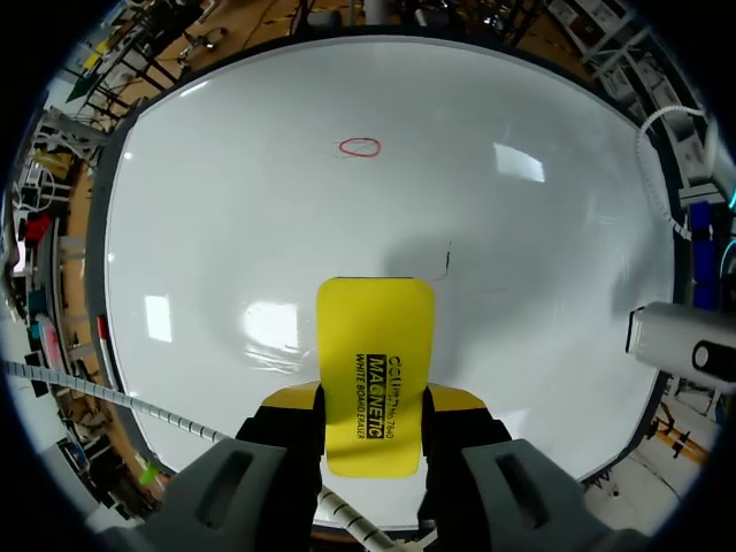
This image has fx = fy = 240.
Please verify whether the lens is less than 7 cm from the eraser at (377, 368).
no
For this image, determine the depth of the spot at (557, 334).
17 cm
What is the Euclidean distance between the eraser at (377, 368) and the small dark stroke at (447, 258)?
10 cm
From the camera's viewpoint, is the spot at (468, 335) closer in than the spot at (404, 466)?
no
